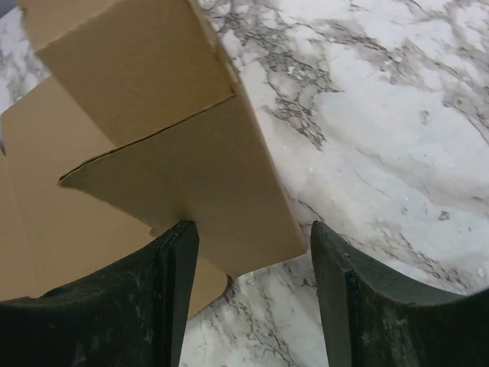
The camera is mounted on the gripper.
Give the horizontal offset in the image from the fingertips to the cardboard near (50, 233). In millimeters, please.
From here, 214mm to the left.
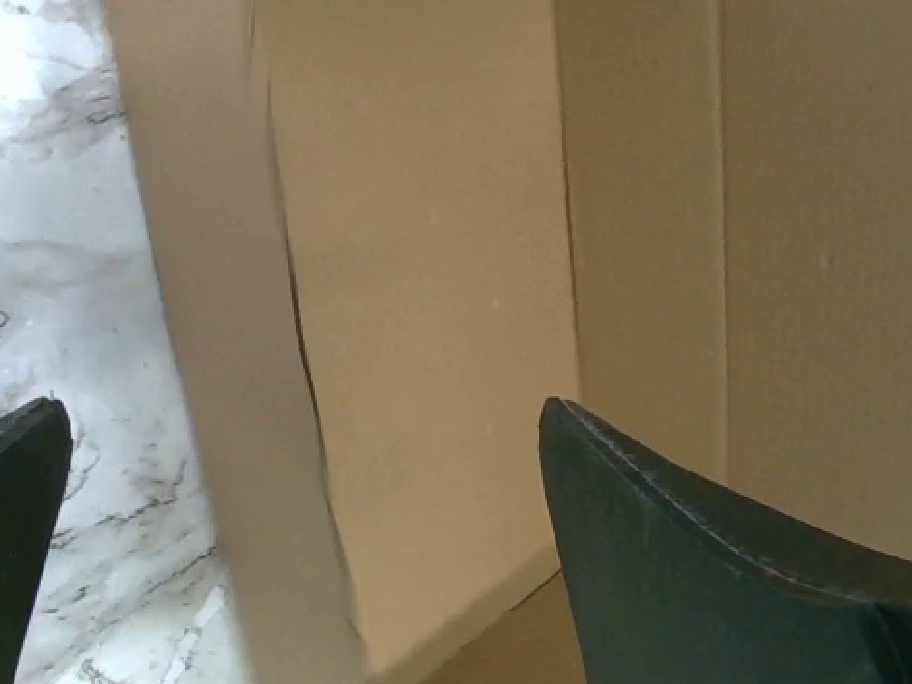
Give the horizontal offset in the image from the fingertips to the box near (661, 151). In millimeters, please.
From here, 120mm to the right.
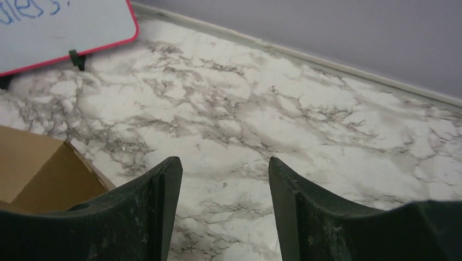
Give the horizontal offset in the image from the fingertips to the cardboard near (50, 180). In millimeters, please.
From here, 148mm to the left.
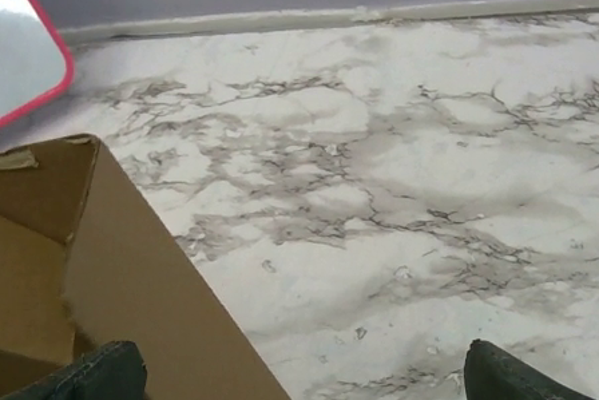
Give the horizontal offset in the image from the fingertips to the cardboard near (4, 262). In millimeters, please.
From here, 94mm to the left.
